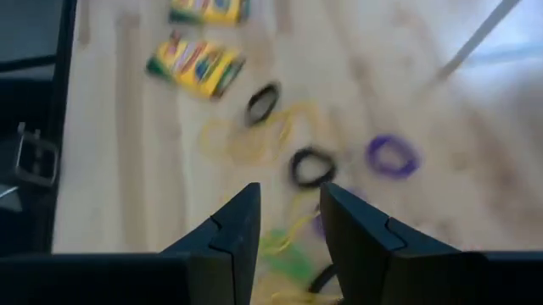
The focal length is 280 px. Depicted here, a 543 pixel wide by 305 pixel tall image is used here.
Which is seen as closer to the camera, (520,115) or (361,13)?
(520,115)

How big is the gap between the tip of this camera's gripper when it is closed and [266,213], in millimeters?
188

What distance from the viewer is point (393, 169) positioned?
1.002 feet

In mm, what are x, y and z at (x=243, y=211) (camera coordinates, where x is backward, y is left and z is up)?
(-79, 8, -17)

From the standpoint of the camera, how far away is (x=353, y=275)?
0.252 feet

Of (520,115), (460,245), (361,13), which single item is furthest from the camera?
(361,13)

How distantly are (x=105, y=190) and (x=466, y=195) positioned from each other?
0.39 m

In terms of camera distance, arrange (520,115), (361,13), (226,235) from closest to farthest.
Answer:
(226,235) < (520,115) < (361,13)

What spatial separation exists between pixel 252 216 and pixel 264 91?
0.28 m

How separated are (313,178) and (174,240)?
0.524 feet

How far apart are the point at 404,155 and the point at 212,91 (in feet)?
0.78

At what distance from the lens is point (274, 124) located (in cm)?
33.1

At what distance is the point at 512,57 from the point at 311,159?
0.30 metres

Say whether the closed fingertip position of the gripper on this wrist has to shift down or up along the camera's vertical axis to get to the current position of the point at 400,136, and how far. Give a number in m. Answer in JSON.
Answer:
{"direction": "up", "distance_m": 0.037}

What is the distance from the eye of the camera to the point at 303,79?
1.163ft

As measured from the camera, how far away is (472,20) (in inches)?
15.10

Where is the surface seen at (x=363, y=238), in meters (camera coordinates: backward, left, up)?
(-0.069, -0.023, -0.021)

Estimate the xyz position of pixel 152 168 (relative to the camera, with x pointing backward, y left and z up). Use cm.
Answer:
(-31.3, 13.4, -1.7)

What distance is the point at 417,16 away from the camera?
39.0cm

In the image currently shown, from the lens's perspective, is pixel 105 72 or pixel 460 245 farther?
pixel 105 72

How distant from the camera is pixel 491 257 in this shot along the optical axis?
3.6 cm

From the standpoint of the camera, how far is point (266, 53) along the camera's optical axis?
1.218 ft

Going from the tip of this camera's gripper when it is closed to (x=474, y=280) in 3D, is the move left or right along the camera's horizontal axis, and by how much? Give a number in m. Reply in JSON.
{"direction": "right", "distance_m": 0.017}

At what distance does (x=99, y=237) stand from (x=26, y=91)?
23.4cm

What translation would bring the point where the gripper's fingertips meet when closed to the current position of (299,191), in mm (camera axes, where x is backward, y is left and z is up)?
(-191, -20, -22)

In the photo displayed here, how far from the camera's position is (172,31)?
0.39 metres

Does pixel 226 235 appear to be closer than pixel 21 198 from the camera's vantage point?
Yes
